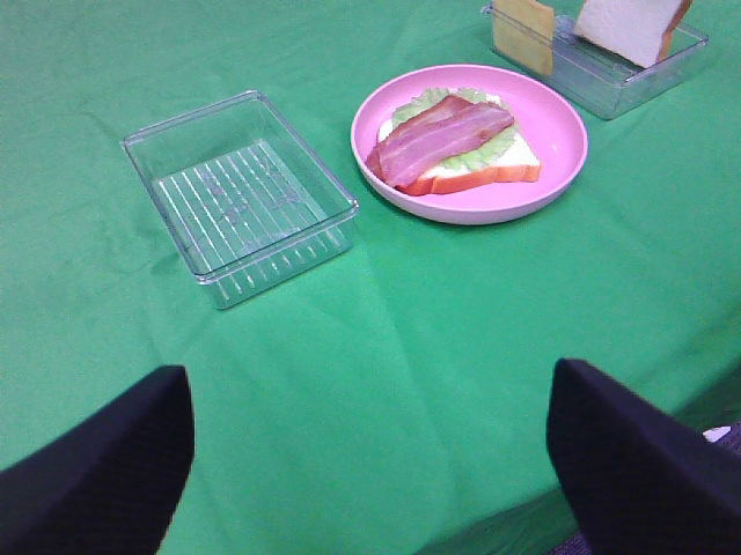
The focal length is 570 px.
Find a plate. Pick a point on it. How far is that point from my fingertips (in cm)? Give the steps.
Where the fingertips would meet: pixel (367, 402), depth ≈ 12.1 cm
Plate: pixel (551, 126), depth ≈ 54.6 cm
Ahead = object depth - fingertip depth = 54.6 - 12.1 = 42.5 cm
Right of the fingertips ≈ 17.4 cm
Down from the fingertips ≈ -15.1 cm
Distance = √(ahead² + right² + down²) = √(42.5² + 17.4² + (-15.1)²) = 48.3 cm
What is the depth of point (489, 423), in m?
0.373
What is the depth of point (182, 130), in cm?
52.1
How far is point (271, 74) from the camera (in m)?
0.645
